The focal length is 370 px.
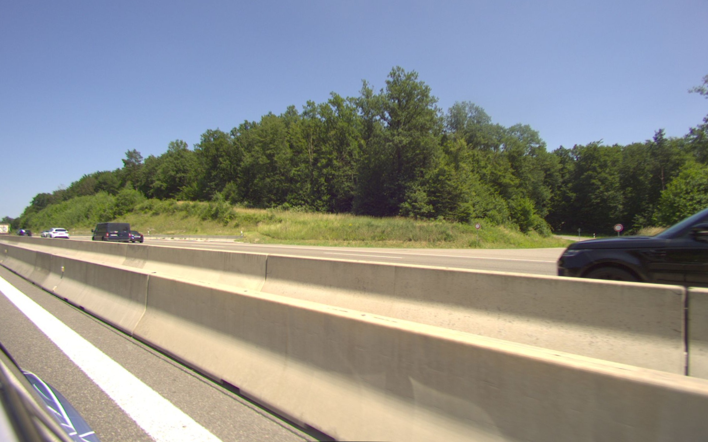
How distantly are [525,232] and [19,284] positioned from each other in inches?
2350

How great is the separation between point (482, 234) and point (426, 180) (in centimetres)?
1072

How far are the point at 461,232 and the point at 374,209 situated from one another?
16.0 meters

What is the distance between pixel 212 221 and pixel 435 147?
40056 millimetres

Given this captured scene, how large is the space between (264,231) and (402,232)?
18446mm

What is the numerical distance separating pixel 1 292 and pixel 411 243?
33698mm

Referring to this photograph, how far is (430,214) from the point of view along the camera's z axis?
47.2m

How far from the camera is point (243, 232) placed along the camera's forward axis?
53338mm

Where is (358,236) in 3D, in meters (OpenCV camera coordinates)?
(1.09, 1.80, 40.20)

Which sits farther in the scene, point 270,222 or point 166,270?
point 270,222

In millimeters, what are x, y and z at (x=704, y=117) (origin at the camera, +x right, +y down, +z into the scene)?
(74251, -20700, 76739)

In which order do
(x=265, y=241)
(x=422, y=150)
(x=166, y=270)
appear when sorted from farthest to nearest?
(x=422, y=150) > (x=265, y=241) > (x=166, y=270)

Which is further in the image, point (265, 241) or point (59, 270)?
point (265, 241)

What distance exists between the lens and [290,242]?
42.5 meters

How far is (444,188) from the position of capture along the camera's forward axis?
153 ft

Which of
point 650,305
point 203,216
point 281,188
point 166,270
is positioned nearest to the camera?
point 650,305

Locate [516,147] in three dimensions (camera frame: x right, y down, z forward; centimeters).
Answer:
(3008, -1249, 6575)

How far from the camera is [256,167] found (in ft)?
233

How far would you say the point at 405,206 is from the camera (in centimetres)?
4810

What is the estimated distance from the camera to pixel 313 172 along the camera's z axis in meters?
77.2

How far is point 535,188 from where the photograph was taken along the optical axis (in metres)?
73.1

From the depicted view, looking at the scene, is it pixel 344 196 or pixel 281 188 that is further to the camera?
pixel 281 188

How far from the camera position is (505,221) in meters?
54.4
